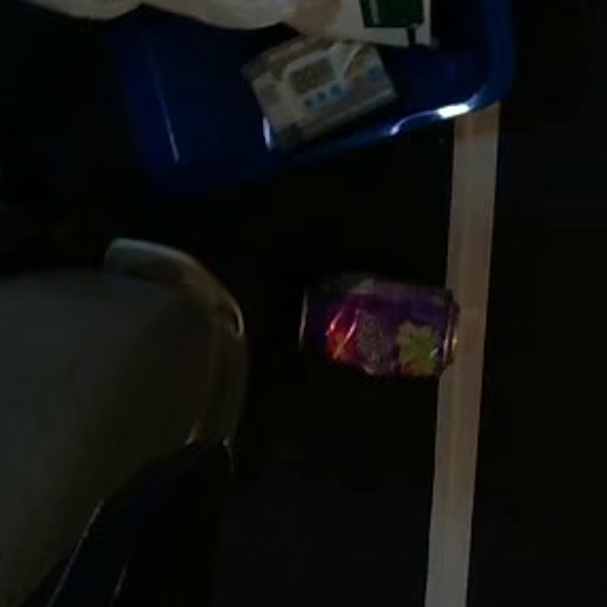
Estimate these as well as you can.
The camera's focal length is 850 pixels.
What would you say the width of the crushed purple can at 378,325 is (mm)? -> 65 mm
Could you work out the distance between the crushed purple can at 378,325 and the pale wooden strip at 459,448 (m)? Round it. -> 0.13 m
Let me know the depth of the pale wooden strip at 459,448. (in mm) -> 627 mm
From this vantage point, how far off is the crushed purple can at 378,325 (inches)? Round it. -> 22 in
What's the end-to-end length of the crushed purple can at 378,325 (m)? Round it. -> 0.10 m
